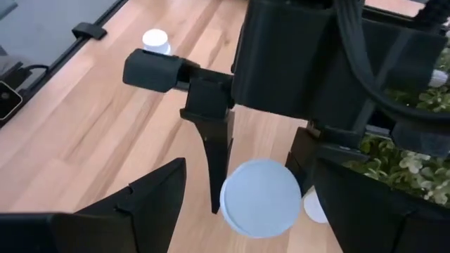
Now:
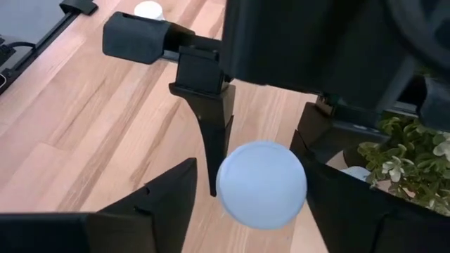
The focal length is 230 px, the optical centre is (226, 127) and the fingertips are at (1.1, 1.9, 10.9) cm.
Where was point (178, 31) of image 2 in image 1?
[189, 65]
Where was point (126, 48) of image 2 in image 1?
[144, 79]
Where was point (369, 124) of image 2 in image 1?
[353, 145]
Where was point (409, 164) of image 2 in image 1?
[383, 175]
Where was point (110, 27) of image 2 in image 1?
[131, 62]
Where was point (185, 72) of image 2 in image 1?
[194, 100]
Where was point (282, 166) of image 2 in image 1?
[279, 180]
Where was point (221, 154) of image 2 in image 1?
[223, 172]
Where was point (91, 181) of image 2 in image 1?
[99, 194]
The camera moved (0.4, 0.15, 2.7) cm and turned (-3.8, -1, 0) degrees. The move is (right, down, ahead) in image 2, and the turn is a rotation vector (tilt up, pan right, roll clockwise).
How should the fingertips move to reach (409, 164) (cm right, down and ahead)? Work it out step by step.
Same point in image 1: (383, 175)
Lens distortion: small
Without the rotation = (383, 175) rotated by (3.8, 1, 0) degrees = (387, 160)
Disparity in x = 387 - 409 = -22 px
Pixels from centre = 387 - 226 = 161 px
Depth = (focal length * move right - pixels from centre * move ahead) / disparity = (230 * 0.4 - 161 * 2.7) / (-22) = (92 - 434.7) / (-22) = -342.7 / (-22) = 15.6 cm
Right of the camera ~ 12.6 cm
Down from the camera ~ 2.5 cm
From the fingertips = (right, down, depth) - fingertips = (12.6, 2.5, 15.6) - (1.1, 1.9, 10.9) = (11.5, 0.6, 4.7) cm
If I closed now, would that point be between the fingertips? no
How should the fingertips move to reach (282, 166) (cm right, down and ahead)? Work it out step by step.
Same point in image 1: (279, 180)
Lens distortion: small
Without the rotation = (279, 180) rotated by (3.8, 1, 0) degrees = (283, 164)
Disparity in y = 164 - 166 = -2 px, too small to triangulate
Depth by eye ~ 9.7 cm
Right of the camera = (x - centre x) * depth / focal length = (282 - 226) * 9.7 / 230 = 2.4 cm
Down from the camera = (y - centre y) * depth / focal length = (166 - 127) * 9.7 / 230 = 1.6 cm
From the fingertips = (right, down, depth) - fingertips = (2.4, 1.6, 9.7) - (1.1, 1.9, 10.9) = (1.3, -0.3, -1.2) cm
If I closed now, would that point be between the fingertips? yes
